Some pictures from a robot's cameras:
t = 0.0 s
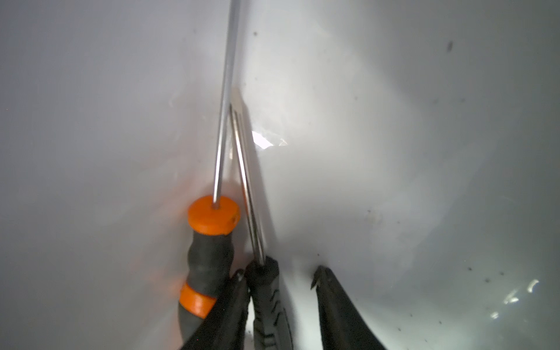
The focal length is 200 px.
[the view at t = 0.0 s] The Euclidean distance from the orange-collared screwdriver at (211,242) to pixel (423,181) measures 10 centimetres.
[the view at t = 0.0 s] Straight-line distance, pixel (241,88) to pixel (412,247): 11 centimetres.
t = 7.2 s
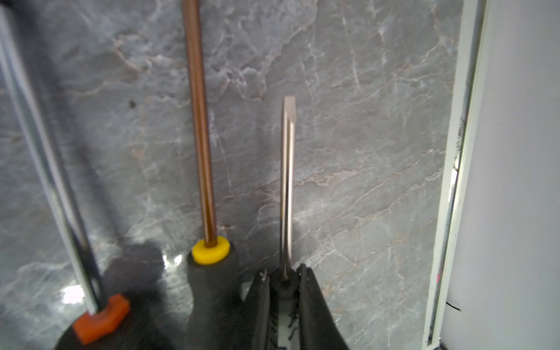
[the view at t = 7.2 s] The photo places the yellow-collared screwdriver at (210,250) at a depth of 8 centimetres.
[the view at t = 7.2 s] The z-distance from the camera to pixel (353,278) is 12 centimetres.
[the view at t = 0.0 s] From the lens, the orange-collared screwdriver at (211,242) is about 9 centimetres away.
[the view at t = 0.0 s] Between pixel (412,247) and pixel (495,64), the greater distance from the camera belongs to pixel (412,247).
